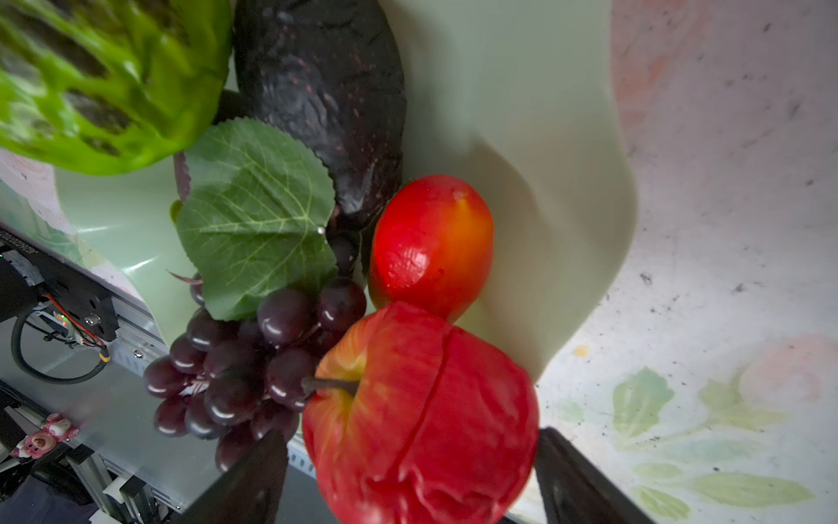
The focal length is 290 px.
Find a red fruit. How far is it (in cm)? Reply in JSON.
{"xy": [434, 230], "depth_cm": 9.2}
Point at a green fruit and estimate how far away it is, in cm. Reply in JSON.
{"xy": [115, 70], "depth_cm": 6.5}
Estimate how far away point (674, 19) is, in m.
0.099
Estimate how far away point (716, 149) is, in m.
0.111
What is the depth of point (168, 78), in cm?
7.2
